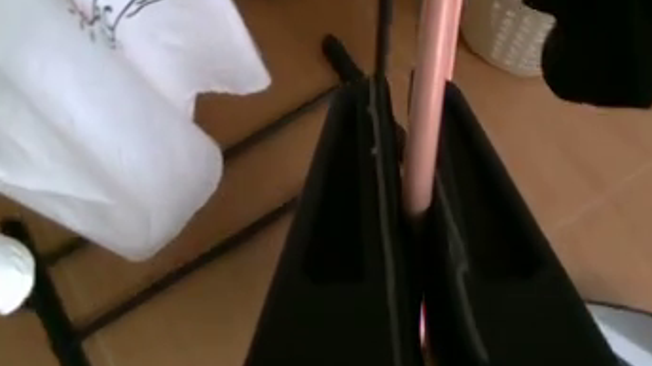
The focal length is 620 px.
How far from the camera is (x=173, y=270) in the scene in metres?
1.227

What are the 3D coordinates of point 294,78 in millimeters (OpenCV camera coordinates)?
(-68, -231, 1345)

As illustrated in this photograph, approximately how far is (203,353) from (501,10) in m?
0.831

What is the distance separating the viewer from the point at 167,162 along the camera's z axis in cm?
75.4

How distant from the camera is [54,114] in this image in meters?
0.512

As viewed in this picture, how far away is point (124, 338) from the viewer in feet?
3.968

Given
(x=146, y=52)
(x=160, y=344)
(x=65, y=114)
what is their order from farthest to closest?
(x=160, y=344), (x=146, y=52), (x=65, y=114)

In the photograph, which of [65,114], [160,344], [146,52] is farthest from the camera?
[160,344]

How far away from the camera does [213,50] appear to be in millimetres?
821

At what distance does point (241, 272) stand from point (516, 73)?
2.297 ft

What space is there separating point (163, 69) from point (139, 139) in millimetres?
166

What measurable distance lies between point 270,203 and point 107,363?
16.42 inches

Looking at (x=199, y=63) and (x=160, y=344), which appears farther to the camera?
(x=160, y=344)

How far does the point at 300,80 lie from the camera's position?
1.342m

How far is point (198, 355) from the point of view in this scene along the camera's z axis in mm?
1194

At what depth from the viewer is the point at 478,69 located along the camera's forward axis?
132.9 centimetres

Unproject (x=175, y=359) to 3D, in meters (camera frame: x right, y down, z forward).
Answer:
(-0.277, 0.321, 1.193)

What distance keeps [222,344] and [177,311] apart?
4.26 inches

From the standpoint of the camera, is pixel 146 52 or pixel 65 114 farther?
pixel 146 52

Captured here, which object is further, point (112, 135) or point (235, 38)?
point (235, 38)

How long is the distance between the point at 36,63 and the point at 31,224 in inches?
36.06

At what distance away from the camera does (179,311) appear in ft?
3.999

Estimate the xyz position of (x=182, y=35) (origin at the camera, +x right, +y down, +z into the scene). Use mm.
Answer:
(-177, -185, 763)
